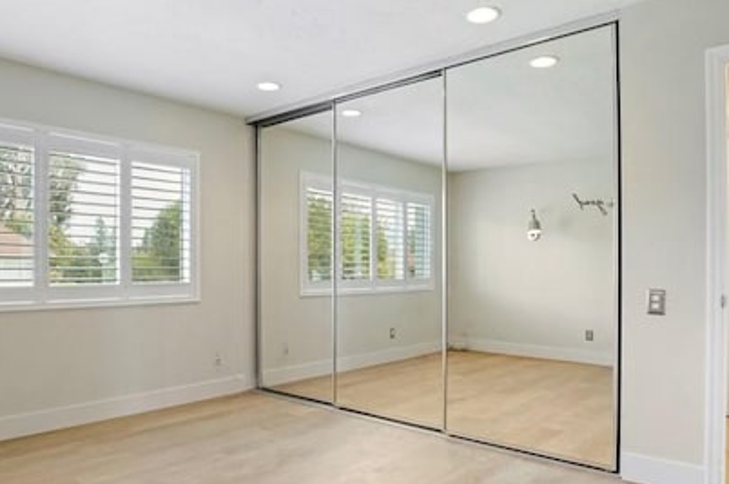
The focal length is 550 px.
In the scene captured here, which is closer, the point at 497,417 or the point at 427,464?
the point at 427,464

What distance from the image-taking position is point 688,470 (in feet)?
9.06

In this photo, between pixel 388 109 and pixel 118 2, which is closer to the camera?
pixel 118 2

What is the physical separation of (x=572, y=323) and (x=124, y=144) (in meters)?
3.58

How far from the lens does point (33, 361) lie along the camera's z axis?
371 cm

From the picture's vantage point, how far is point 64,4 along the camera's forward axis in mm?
2944

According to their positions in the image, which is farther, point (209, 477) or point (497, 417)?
point (497, 417)

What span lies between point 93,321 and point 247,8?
2531 millimetres

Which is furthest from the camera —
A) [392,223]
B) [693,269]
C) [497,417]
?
[392,223]

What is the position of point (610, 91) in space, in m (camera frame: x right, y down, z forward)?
(1.38, -0.84, 3.21)

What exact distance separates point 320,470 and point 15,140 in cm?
299

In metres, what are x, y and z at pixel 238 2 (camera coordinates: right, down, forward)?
(-0.67, -1.25, 2.96)

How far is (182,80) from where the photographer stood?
163 inches

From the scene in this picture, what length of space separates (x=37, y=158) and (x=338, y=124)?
2.33 meters

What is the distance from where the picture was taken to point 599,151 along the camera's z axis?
10.9 ft

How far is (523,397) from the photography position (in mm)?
4317

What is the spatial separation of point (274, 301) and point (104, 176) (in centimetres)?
186

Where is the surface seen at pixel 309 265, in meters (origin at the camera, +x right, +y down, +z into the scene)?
(-0.53, 0.23, 5.17)

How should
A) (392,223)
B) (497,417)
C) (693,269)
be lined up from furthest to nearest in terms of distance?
(392,223), (497,417), (693,269)

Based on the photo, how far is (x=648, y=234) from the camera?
2.97 meters

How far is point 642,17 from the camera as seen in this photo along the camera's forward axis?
305 centimetres

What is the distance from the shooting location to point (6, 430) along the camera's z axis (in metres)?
3.53

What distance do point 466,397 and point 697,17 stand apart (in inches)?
115
